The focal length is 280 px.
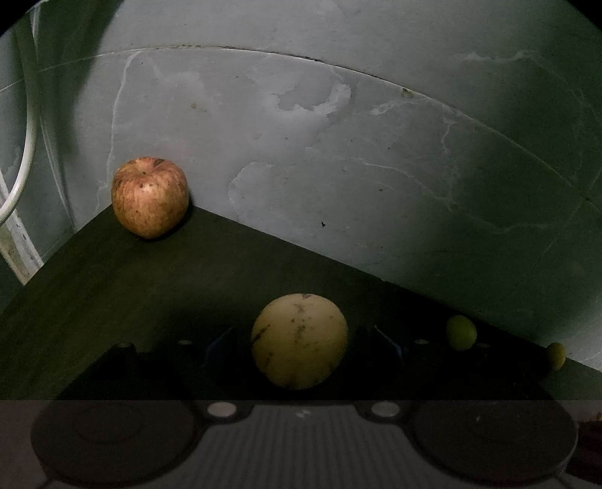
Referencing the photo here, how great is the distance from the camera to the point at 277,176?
0.638 ft

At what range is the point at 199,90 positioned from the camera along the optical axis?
0.534 feet

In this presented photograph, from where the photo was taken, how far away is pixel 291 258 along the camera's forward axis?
21.6 cm

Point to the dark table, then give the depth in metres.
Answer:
[151,301], 0.165 metres

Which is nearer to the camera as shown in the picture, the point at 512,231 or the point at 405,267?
the point at 512,231

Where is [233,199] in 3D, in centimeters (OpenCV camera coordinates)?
(-5.8, -4.9, 22.0)

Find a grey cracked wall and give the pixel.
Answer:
(339, 132)

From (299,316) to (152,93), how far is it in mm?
206

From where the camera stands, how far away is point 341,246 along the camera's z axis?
0.216m

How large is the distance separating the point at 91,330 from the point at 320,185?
184mm

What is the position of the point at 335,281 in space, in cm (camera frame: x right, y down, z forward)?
(2.2, 1.6, 21.0)

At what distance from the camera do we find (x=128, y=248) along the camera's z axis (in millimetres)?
189

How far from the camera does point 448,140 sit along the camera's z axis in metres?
0.137

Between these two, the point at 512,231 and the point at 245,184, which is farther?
the point at 245,184

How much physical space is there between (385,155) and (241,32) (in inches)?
4.80

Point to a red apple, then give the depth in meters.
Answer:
[149, 196], 0.167 meters

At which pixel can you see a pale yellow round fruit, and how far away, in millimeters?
(299, 340), 123 millimeters

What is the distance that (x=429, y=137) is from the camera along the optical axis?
5.54 inches

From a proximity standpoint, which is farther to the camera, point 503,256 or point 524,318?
point 524,318

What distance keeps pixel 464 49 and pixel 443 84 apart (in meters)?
0.026

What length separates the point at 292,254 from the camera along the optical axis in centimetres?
22.0
